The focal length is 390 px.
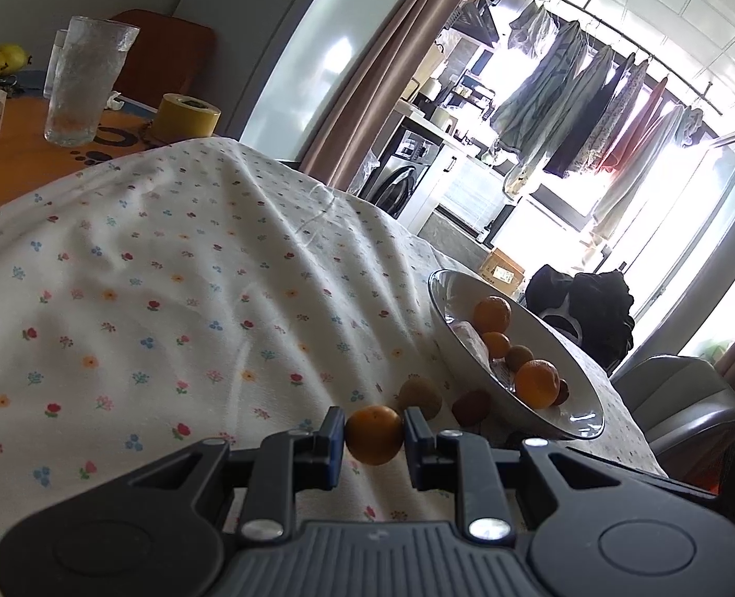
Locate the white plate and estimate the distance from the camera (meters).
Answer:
(564, 409), 0.320 meters

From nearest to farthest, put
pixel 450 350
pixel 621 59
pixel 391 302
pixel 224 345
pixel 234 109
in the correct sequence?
pixel 224 345 < pixel 450 350 < pixel 391 302 < pixel 234 109 < pixel 621 59

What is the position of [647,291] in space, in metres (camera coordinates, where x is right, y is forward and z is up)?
(1.279, 1.441, 0.055)

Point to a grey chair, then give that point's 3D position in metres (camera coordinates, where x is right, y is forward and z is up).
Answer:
(689, 404), at (0.899, 0.771, -0.277)

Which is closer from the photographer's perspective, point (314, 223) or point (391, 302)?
point (391, 302)

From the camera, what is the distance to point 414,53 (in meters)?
1.099

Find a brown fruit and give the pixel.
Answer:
(421,397)

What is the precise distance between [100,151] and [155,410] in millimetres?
299

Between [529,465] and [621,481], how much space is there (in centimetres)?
2.4

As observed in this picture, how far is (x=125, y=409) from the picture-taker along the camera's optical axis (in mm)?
130

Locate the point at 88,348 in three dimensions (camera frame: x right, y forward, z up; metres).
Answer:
(-0.125, 0.140, -0.020)

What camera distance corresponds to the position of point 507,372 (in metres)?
0.329

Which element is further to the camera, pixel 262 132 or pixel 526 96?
pixel 526 96

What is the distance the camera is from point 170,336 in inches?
6.88

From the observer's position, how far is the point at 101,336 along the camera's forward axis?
0.149 meters

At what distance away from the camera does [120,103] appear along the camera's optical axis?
0.398 meters

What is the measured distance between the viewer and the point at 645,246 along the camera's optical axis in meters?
1.820

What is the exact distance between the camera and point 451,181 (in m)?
2.707

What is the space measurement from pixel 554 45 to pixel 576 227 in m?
1.222

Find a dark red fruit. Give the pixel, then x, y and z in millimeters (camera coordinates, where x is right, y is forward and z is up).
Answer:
(471, 406), at (67, 236, -69)

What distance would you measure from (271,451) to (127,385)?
94 millimetres
